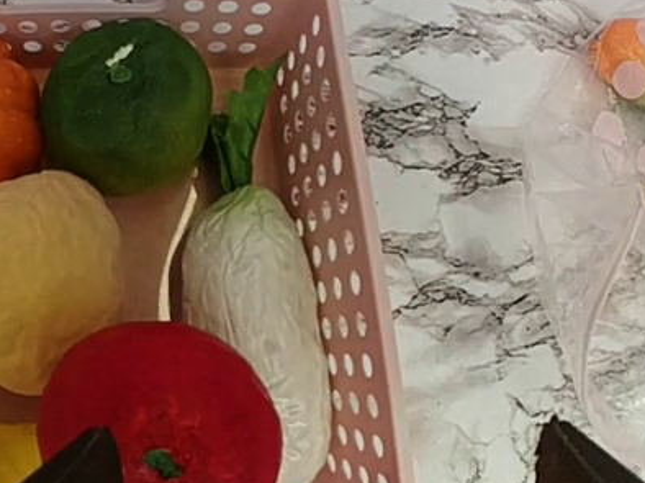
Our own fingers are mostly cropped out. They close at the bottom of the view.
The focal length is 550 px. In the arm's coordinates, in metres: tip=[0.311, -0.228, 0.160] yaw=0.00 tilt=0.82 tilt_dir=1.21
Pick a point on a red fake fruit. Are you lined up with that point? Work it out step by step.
Red fake fruit: at (187, 408)
Going straight down, the gripper lands at: (260, 428)
Gap right in the picture ≈ -0.020 m
Gap up in the picture ≈ 0.006 m
Picture right, in the arm's axes = (cos(yaw), sin(yaw)) = (cos(0.00), sin(0.00)) = (1.000, 0.000)
Picture up, in the arm's axes = (-sin(yaw), cos(yaw)) = (0.000, 1.000)
Move = gap right * picture right + gap up * picture up = -0.020 * (1.000, 0.000) + 0.006 * (0.000, 1.000) = (-0.020, 0.006) m
Target = tip + move = (0.311, -0.228) + (-0.020, 0.006) = (0.291, -0.222) m
Distance to move = sqrt((-0.020)^2 + 0.006^2) = 0.021 m
Lined up (within 0.02 m)? 0.021 >= 0.02, so no
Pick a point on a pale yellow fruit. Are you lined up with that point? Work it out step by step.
Pale yellow fruit: at (20, 280)
Going straight down, the gripper lands at: (260, 428)
Gap right in the picture ≈ -0.073 m
Gap up in the picture ≈ 0.040 m
Picture right, in the arm's axes = (cos(yaw), sin(yaw)) = (cos(0.00), sin(0.00)) = (1.000, 0.000)
Picture up, in the arm's axes = (-sin(yaw), cos(yaw)) = (0.000, 1.000)
Move = gap right * picture right + gap up * picture up = -0.073 * (1.000, 0.000) + 0.040 * (0.000, 1.000) = (-0.073, 0.040) m
Target = tip + move = (0.311, -0.228) + (-0.073, 0.040) = (0.238, -0.188) m
Distance to move = sqrt((-0.073)^2 + 0.040^2) = 0.083 m
Lined up (within 0.02 m)? 0.083 >= 0.02, so no
